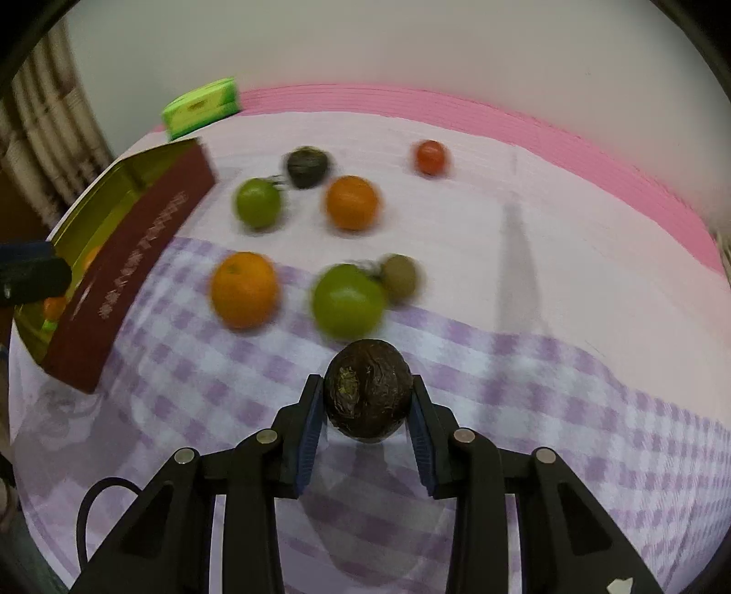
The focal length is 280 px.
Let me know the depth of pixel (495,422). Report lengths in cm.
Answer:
approx. 11.3 cm
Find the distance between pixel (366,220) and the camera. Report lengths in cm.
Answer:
approx. 16.6 cm
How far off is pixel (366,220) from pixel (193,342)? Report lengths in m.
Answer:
approx. 0.127 m
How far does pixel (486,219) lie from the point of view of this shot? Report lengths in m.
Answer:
approx. 0.184 m
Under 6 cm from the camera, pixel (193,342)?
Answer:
nope
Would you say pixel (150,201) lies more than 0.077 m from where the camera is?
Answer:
yep
